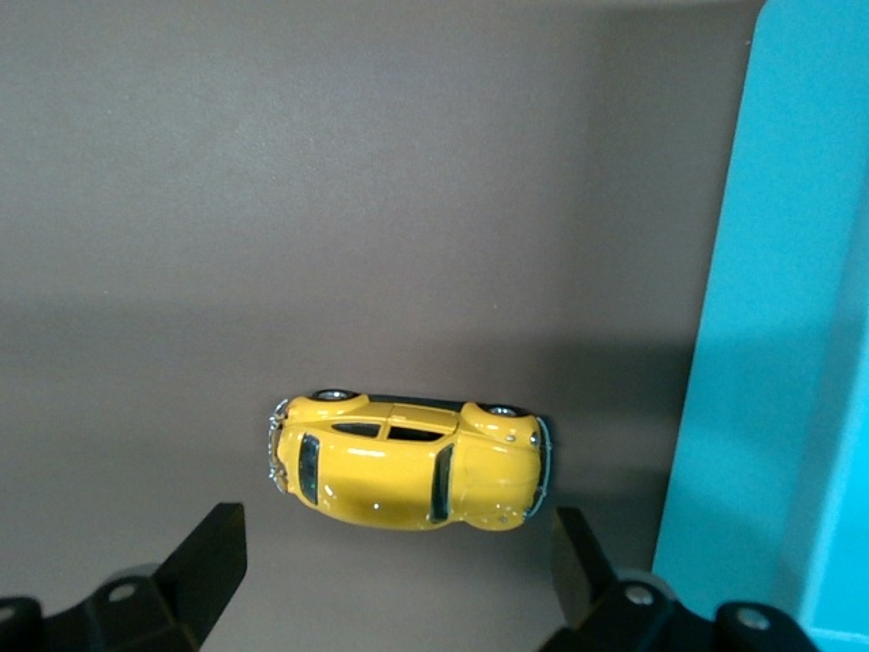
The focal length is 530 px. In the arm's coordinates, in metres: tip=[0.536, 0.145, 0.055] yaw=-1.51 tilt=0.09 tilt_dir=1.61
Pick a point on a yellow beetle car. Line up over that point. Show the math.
Yellow beetle car: at (397, 462)
Going straight down, the gripper lands at: (408, 501)
Offset right in the picture ≈ -0.004 m
Offset up in the picture ≈ 0.013 m
Picture right, in the arm's axes = (cos(yaw), sin(yaw)) = (cos(-1.51), sin(-1.51)) = (0.061, -0.998)
Picture up, in the arm's axes = (-sin(yaw), cos(yaw)) = (0.998, 0.061)
Move = offset right × picture right + offset up × picture up = -0.004 × (0.061, -0.998) + 0.013 × (0.998, 0.061) = (0.013, 0.005) m
Target = tip + move = (0.536, 0.145) + (0.013, 0.005) = (0.549, 0.150) m
Distance to move = √(0.013² + 0.005²) = 0.014 m
Lined up before the move (within 0.02 m)? 0.014 < 0.02, so yes
